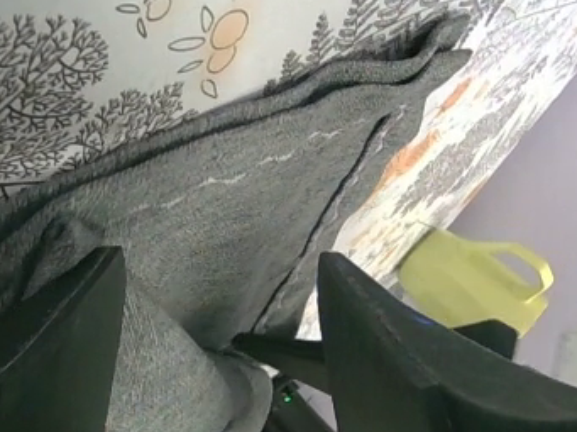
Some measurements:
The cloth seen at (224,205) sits 1.8 inches from the gripper's fingertips.
